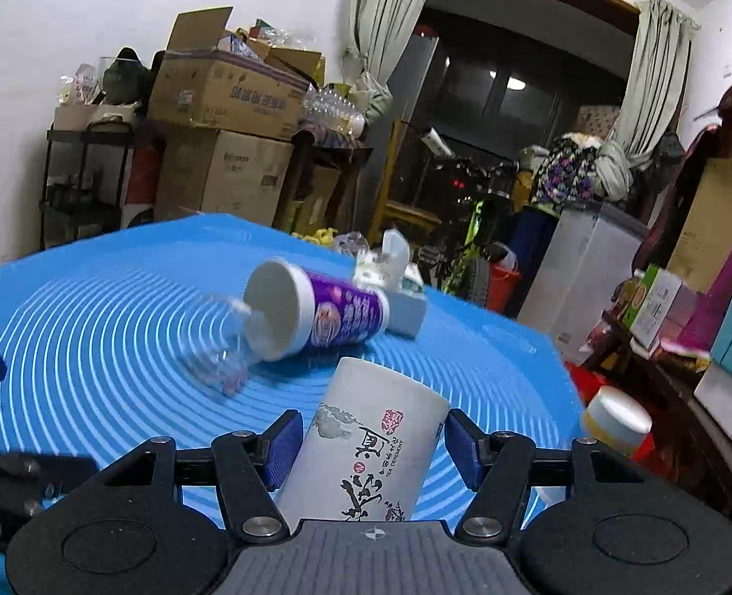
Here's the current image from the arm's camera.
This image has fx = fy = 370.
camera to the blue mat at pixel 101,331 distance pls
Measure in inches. 9.8 in
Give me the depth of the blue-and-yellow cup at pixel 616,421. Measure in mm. 195 mm
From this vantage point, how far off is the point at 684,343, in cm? 63.9 cm
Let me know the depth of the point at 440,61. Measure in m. 2.528 m
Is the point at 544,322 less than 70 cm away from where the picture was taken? No
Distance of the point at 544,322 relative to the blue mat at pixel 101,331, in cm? 155.3 cm
